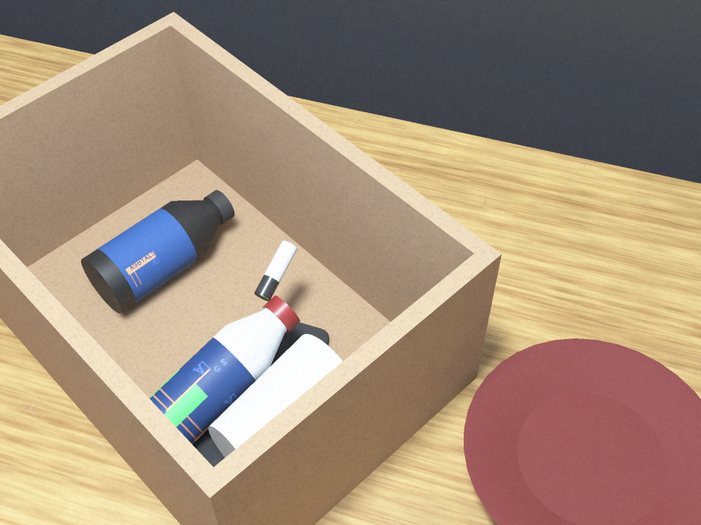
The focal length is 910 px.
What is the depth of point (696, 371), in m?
0.775
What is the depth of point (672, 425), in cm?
73.4
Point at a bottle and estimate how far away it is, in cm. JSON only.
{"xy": [155, 249], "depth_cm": 79.0}
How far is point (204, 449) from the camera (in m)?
0.722
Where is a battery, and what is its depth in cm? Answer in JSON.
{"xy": [275, 270], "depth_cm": 73.9}
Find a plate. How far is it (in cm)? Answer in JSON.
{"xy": [585, 438], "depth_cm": 73.3}
